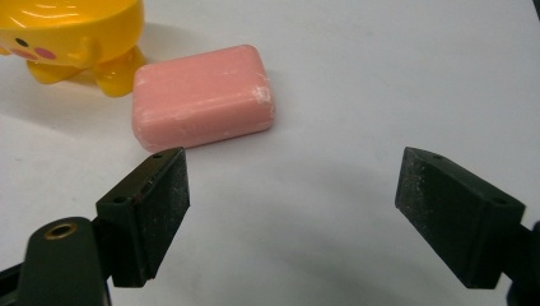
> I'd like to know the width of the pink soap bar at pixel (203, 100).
roughly 0.072 m
